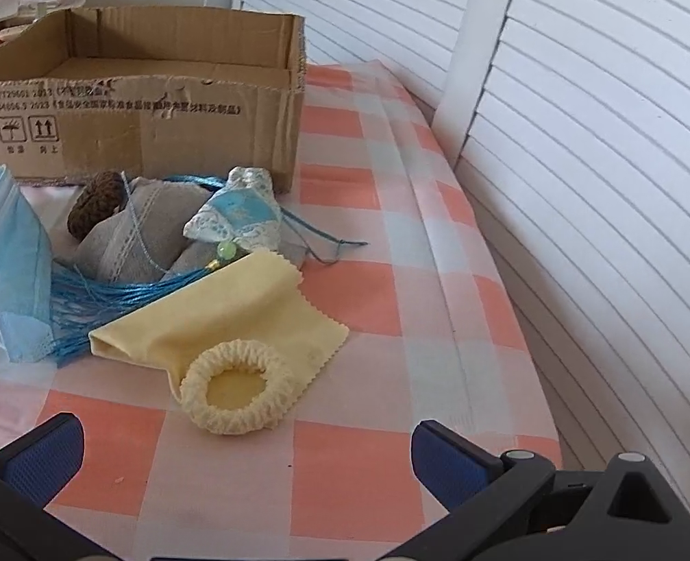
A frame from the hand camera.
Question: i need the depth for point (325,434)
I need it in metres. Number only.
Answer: 0.214

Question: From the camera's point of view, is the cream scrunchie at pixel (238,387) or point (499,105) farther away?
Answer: point (499,105)

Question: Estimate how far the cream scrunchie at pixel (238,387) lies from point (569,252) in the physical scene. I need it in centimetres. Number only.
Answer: 30.9

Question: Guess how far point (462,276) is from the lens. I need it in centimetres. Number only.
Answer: 31.5

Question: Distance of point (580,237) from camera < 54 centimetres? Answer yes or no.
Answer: Yes.

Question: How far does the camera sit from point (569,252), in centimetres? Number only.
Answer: 40.0

